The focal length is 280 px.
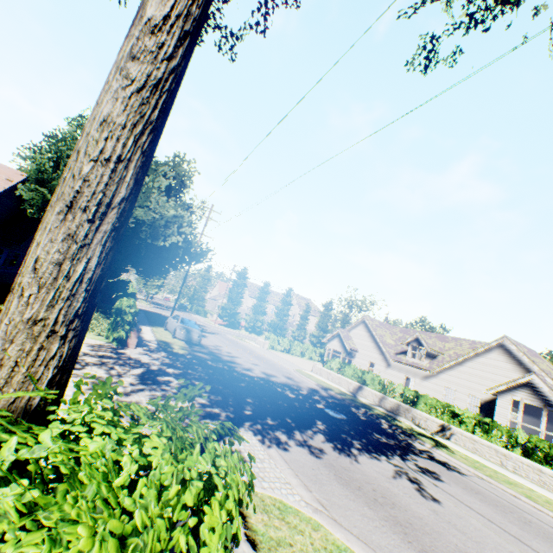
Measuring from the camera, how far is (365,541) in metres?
4.75

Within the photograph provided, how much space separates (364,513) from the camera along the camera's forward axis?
18.3 feet

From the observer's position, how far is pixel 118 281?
2897 centimetres

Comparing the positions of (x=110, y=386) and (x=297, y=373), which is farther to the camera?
(x=297, y=373)

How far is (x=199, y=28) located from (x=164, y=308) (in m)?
53.0

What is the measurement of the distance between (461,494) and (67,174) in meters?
11.7

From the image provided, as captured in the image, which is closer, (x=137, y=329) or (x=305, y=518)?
(x=305, y=518)

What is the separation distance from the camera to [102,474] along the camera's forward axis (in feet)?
4.27

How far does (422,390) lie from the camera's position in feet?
87.1

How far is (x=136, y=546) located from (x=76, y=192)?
2135 millimetres

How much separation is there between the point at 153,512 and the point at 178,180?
26037 mm

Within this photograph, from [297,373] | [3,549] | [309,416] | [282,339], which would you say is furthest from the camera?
[282,339]

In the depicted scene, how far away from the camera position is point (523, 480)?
11.4 metres

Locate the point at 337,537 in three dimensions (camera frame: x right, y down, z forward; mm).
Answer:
(996, 4258, 4520)

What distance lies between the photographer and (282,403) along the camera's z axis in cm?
1184

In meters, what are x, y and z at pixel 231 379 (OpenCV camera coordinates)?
(-2.15, 4.90, 13.13)

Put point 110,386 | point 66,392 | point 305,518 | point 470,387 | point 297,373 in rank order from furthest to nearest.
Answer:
point 470,387 → point 297,373 → point 66,392 → point 305,518 → point 110,386

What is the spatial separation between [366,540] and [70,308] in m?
5.98

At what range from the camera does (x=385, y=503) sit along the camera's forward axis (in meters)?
6.25

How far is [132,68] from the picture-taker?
2.15 meters

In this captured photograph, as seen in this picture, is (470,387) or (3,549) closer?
(3,549)

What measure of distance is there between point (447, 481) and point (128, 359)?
480 inches

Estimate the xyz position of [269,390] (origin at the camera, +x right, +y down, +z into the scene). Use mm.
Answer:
(-359, 5551, 13508)
